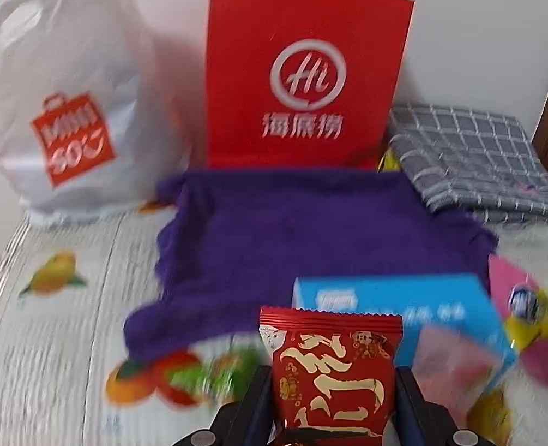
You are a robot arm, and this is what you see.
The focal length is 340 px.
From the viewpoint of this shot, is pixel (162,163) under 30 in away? yes
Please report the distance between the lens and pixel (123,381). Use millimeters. 218 mm
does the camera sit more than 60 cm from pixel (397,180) no
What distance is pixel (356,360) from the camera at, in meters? 0.099 m
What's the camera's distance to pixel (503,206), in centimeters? 38.4 cm
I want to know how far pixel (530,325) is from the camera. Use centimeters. 21.2 cm
